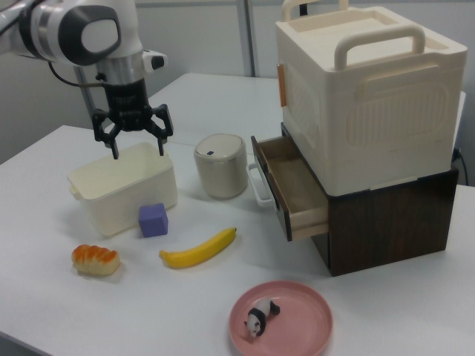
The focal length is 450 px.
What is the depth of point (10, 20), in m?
0.703
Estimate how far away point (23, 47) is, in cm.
72.3
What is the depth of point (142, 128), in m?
0.879
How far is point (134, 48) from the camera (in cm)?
78.1
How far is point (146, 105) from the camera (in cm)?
85.5
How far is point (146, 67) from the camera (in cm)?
81.6
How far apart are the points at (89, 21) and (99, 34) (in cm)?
2.5
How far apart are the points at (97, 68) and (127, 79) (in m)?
0.056
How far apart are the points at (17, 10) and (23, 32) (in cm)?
3.8
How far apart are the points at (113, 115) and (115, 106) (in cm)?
3.7
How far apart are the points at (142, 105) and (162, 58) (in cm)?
9.7
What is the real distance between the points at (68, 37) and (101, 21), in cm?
5.8
